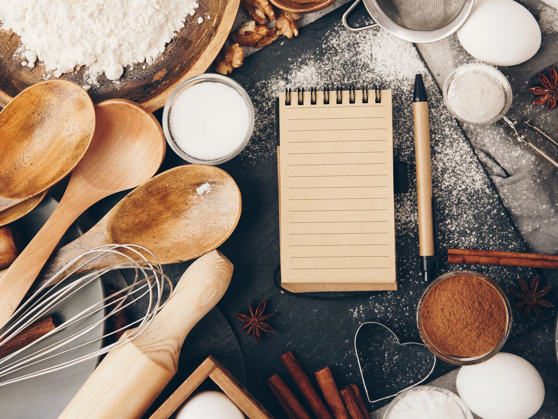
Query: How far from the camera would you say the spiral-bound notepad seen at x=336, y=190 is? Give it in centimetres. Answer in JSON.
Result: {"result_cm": 40.8}
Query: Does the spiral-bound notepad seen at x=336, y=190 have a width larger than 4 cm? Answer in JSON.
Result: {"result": true}
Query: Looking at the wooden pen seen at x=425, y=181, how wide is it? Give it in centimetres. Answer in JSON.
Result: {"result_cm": 0.9}
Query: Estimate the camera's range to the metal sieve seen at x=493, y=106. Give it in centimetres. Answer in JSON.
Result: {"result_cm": 40.4}
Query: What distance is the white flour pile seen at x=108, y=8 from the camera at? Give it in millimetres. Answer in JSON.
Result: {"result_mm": 399}
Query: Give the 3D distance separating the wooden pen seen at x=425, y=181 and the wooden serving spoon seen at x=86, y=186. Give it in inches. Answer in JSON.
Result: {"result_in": 9.0}
